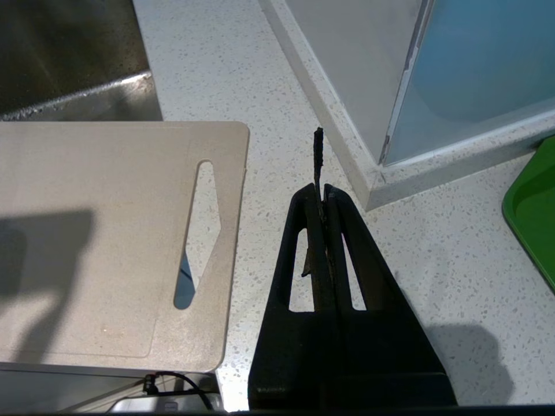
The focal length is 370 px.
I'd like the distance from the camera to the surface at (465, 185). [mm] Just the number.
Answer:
406
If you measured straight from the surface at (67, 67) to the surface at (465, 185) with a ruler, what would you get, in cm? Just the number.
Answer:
74.7
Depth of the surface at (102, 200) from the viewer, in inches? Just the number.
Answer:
16.3
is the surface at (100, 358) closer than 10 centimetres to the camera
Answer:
no
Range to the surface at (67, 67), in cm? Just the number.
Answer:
73.4
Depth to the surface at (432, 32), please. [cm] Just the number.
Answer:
22.0
